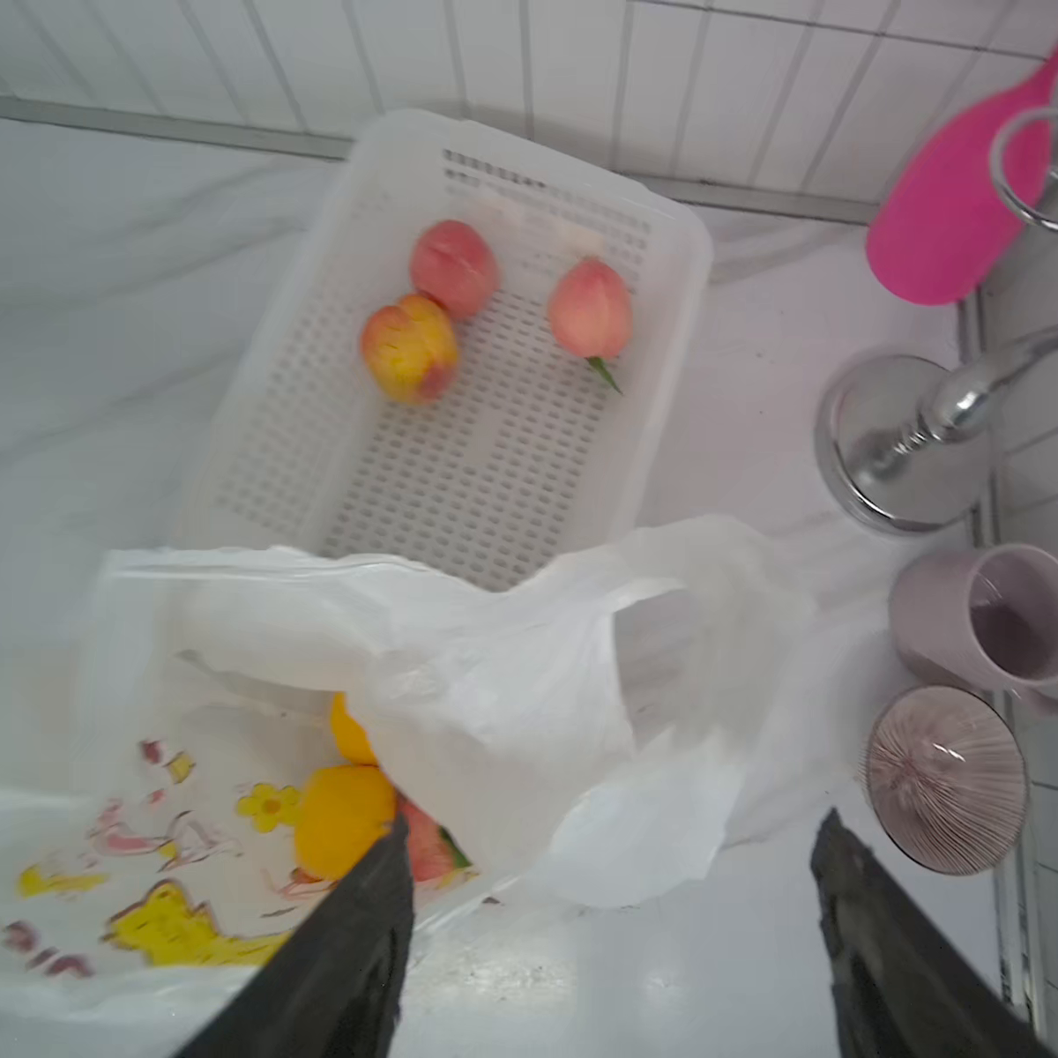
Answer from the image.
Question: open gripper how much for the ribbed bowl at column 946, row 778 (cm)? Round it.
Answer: 11 cm

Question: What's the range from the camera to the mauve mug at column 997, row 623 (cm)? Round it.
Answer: 44 cm

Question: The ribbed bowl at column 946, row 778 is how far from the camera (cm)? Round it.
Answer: 42 cm

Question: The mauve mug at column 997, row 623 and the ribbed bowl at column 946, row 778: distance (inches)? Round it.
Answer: 4 in

